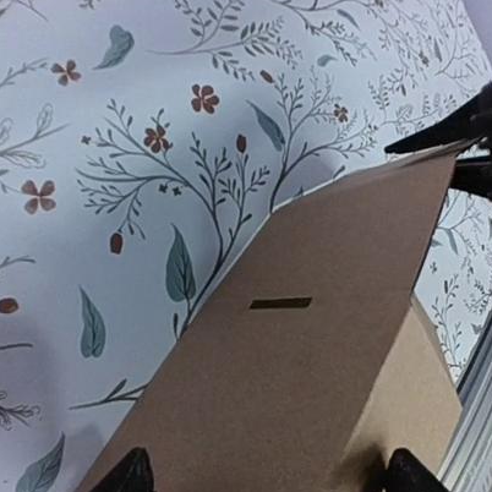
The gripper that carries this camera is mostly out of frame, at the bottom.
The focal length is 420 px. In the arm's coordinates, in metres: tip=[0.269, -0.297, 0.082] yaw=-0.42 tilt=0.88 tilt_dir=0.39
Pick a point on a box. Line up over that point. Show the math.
Box: at (309, 371)
Going straight down, the gripper lands at: (269, 473)
Error right in the image ≈ 0.017 m
Error up in the image ≈ 0.024 m
Image right, in the arm's axes = (cos(yaw), sin(yaw)) = (cos(-0.42), sin(-0.42)) = (0.913, -0.408)
Image up, in the arm's axes = (-sin(yaw), cos(yaw)) = (0.408, 0.913)
Move = error right × image right + error up × image up = 0.017 × (0.913, -0.408) + 0.024 × (0.408, 0.913) = (0.025, 0.015) m
Goal = tip + move = (0.269, -0.297) + (0.025, 0.015) = (0.294, -0.282) m
Distance to move = √(0.025² + 0.015²) = 0.029 m
Already lined up (within 0.02 m)? 0.029 ≥ 0.02, so no
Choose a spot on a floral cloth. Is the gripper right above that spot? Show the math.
Floral cloth: at (93, 130)
Going straight down, the gripper lands at: (269, 473)
Error right in the image ≈ -0.027 m
Error up in the image ≈ 0.113 m
Image right, in the arm's axes = (cos(yaw), sin(yaw)) = (cos(-0.42), sin(-0.42)) = (0.913, -0.408)
Image up, in the arm's axes = (-sin(yaw), cos(yaw)) = (0.408, 0.913)
Move = error right × image right + error up × image up = -0.027 × (0.913, -0.408) + 0.113 × (0.408, 0.913) = (0.021, 0.114) m
Goal = tip + move = (0.269, -0.297) + (0.021, 0.114) = (0.290, -0.183) m
Distance to move = √(0.021² + 0.114²) = 0.116 m
Lined up (within 0.02 m)? 0.116 ≥ 0.02, so no
